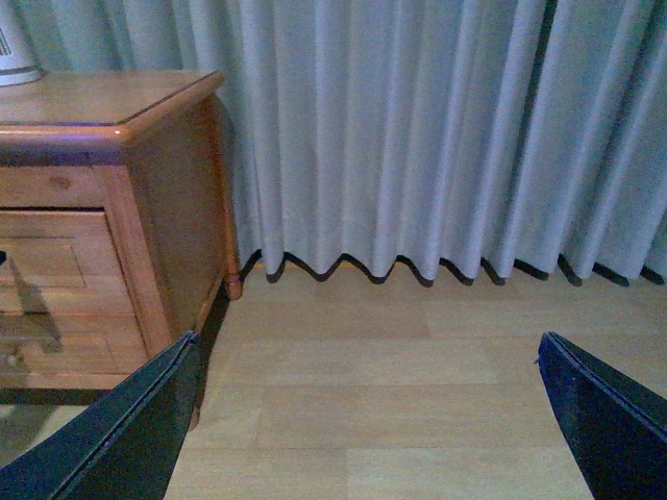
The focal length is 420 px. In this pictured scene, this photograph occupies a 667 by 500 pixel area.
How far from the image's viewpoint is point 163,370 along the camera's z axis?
8.5 centimetres

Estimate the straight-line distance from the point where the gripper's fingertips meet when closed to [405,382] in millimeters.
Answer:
733

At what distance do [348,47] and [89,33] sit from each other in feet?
1.590

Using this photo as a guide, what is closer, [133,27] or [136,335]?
[136,335]

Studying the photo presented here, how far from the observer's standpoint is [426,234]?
98.6 centimetres

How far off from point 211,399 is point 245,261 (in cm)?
39.0

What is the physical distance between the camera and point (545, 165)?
36.11 inches

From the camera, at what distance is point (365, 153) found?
0.908m

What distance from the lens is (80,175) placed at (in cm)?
46.2

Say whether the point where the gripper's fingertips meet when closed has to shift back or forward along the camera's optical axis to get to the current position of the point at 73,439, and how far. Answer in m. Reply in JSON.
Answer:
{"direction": "back", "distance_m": 0.034}

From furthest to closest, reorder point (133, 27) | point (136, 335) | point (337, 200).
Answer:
point (337, 200), point (133, 27), point (136, 335)

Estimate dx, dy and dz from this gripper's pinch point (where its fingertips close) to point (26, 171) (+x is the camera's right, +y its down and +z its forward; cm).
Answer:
(-35.3, -11.7, 36.2)

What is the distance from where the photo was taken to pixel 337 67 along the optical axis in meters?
0.800

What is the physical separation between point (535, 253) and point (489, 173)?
28.9 centimetres

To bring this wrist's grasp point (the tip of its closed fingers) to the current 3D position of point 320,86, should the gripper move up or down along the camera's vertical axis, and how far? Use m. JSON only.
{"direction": "up", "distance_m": 0.353}

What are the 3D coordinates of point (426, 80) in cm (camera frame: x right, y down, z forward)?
(18.4, -34.6, 81.9)

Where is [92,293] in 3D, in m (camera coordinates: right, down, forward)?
(-0.315, 0.050, 0.538)

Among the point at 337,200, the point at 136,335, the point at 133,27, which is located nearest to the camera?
the point at 136,335

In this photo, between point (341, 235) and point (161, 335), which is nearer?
point (161, 335)

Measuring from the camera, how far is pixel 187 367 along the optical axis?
0.093 meters

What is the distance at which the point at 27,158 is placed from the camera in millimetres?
462

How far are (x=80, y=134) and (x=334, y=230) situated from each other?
2.123 feet

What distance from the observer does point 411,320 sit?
942mm

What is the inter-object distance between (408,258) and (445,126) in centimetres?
41.5

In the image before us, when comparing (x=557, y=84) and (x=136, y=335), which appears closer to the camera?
(x=136, y=335)

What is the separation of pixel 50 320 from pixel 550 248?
40.24 inches

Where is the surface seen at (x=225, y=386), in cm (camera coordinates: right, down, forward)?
(-20.3, 24.8, 77.7)
